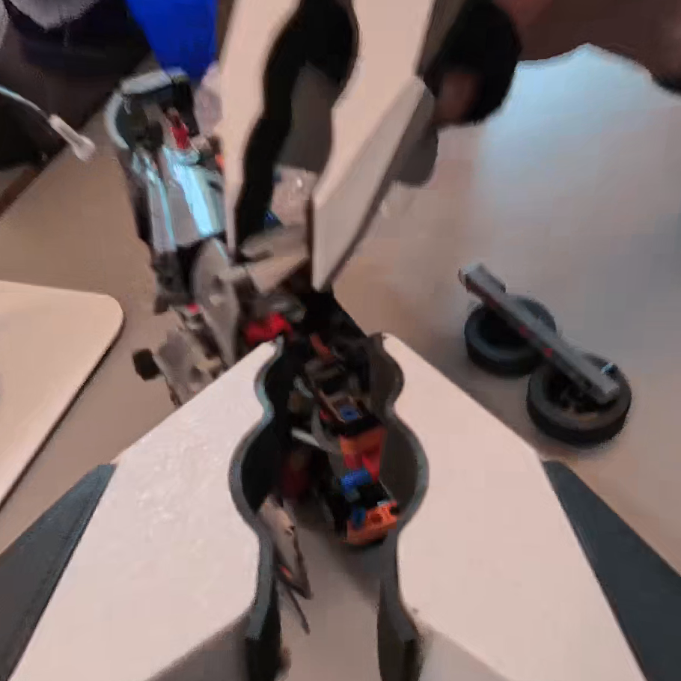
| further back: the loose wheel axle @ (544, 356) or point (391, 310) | point (391, 310) |
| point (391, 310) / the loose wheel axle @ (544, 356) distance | 93mm |
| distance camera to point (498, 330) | 304mm |
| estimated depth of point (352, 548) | 251mm |
